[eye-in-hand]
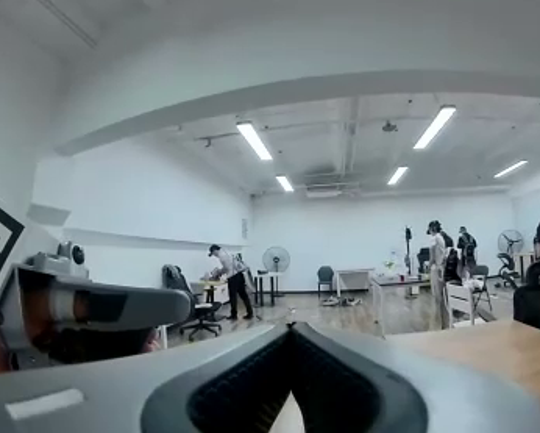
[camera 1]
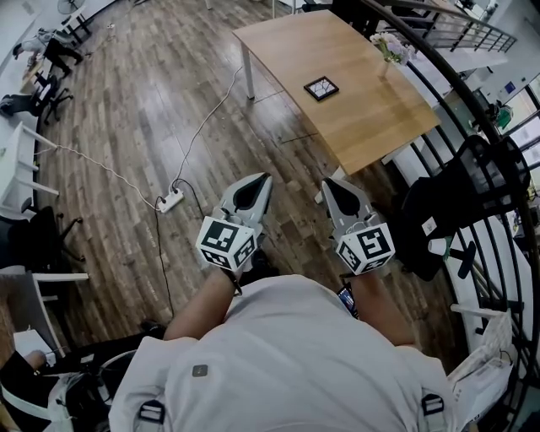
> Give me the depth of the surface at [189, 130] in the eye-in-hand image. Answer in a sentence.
The surface at [189, 130] in the eye-in-hand image sits 3.47 m from the camera.
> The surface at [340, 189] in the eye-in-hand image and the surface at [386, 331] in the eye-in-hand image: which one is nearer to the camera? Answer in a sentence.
Looking at the surface at [340, 189] in the eye-in-hand image and the surface at [386, 331] in the eye-in-hand image, what sits nearer the lens is the surface at [386, 331] in the eye-in-hand image.
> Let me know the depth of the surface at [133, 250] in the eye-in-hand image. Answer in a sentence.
Looking through the camera, the surface at [133, 250] in the eye-in-hand image is about 3.01 m away.
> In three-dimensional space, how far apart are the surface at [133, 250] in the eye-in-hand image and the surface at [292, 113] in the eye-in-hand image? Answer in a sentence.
The actual distance between the surface at [133, 250] in the eye-in-hand image and the surface at [292, 113] in the eye-in-hand image is close to 3.01 m.
